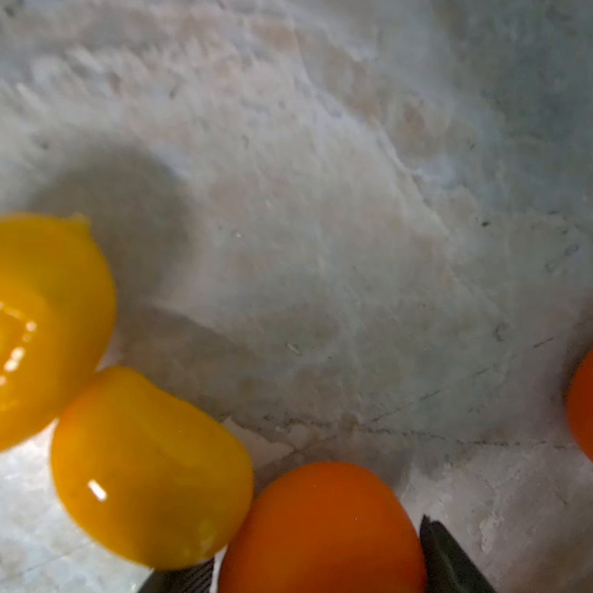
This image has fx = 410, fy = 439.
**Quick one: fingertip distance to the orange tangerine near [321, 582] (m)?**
Around 0.020 m, I'd say.

